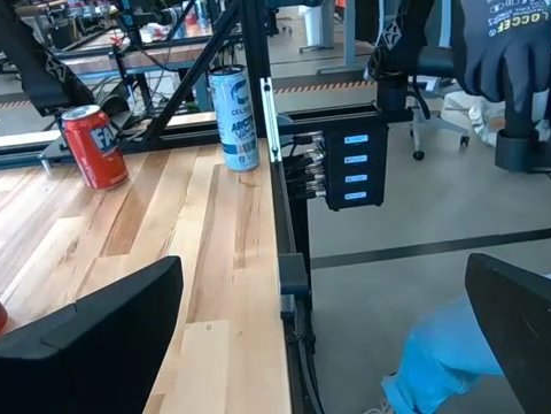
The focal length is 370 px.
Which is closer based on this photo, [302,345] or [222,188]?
[302,345]

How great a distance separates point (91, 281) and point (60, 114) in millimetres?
361

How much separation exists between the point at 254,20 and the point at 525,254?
158.8 cm

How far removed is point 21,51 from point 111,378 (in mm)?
658

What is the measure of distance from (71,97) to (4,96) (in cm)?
449.2

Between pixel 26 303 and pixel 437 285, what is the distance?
56.96 inches

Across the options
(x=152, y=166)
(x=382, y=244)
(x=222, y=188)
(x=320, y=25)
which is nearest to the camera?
(x=222, y=188)

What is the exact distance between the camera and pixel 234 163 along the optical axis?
611 mm

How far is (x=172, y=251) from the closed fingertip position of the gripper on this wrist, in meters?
0.386

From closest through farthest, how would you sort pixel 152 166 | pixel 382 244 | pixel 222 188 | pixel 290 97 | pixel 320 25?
pixel 222 188, pixel 152 166, pixel 382 244, pixel 290 97, pixel 320 25

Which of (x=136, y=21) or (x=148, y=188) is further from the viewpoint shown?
(x=136, y=21)

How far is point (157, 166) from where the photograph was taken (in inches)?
26.46

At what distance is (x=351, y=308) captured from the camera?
4.735 ft

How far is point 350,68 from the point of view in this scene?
3.454m

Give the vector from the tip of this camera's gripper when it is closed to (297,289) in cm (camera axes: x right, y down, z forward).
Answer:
(0.5, 5.1, 21.2)

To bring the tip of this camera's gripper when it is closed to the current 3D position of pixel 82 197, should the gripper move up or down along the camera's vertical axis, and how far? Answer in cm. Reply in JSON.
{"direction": "up", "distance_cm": 3.6}

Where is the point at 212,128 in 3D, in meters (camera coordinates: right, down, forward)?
(-0.126, -0.160, 0.765)

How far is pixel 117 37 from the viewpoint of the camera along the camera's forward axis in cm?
216.8

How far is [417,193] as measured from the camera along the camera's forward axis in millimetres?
2073

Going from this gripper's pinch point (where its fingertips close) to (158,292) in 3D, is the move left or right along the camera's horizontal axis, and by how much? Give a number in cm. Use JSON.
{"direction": "left", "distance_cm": 4.3}

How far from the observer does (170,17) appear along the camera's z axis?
1.923m

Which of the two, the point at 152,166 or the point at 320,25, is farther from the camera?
the point at 320,25

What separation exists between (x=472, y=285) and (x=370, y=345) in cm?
131.3

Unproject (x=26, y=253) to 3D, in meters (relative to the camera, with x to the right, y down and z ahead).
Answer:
(-0.325, 0.061, 0.496)

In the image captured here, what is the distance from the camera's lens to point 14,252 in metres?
0.500

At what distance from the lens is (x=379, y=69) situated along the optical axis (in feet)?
2.274

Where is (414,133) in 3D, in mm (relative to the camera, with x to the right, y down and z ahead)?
(980, -511, 2566)
